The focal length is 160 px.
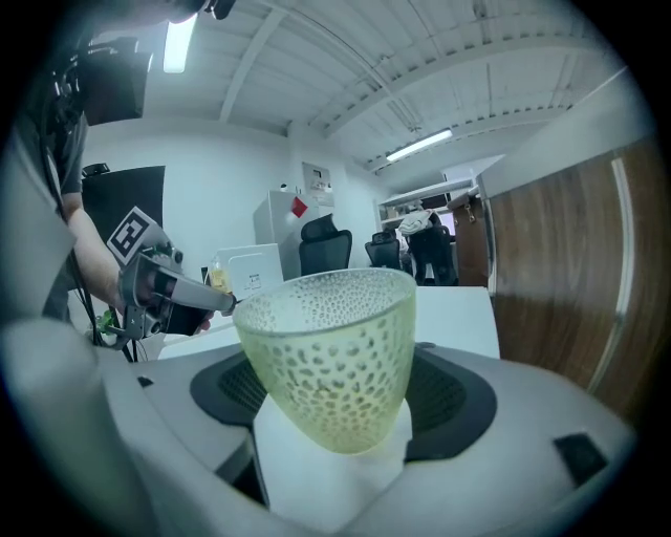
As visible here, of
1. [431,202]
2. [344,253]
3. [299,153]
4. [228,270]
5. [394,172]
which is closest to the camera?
[228,270]

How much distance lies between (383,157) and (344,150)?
92.2cm

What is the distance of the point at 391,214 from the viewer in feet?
10.218

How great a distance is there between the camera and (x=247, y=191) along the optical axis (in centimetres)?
157.4

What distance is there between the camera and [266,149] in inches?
67.20

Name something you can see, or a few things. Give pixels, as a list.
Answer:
- yellow-green dimpled cup (330, 358)

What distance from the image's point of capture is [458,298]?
38.5cm

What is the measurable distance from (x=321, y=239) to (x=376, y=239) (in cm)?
125.5

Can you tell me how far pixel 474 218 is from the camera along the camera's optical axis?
431 mm

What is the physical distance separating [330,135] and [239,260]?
245.6 centimetres

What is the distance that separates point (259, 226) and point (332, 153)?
174.6cm

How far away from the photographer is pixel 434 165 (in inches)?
107.14

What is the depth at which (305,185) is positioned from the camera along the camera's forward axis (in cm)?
186.3

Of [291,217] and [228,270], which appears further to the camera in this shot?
[291,217]

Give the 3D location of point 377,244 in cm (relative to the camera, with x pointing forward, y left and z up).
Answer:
(219.8, -59.1, 30.0)

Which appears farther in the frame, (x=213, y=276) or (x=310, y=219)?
(x=310, y=219)

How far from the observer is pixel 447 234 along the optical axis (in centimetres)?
131.6

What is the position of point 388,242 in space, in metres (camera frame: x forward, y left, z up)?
(2.114, -0.720, 0.321)
